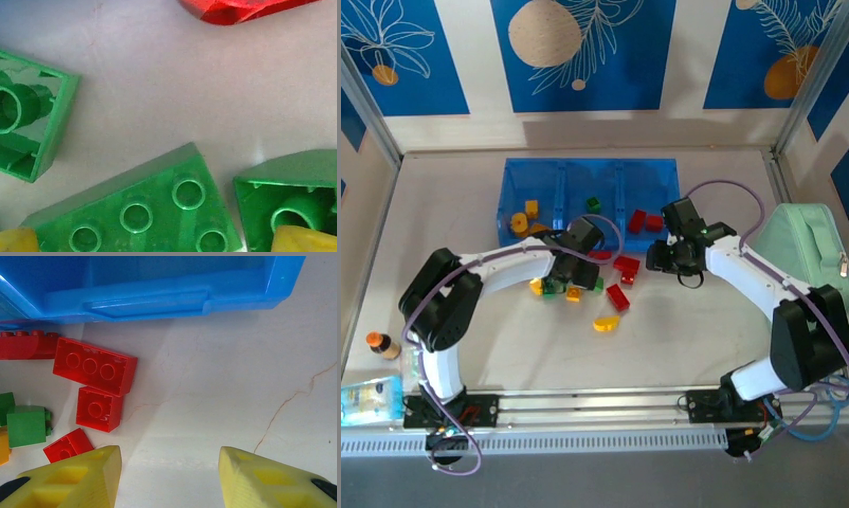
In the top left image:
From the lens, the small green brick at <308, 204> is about 9.5 cm away.
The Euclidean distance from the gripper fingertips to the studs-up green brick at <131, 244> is 0.9 cm.
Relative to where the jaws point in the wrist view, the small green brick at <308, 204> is 0.9 cm up.
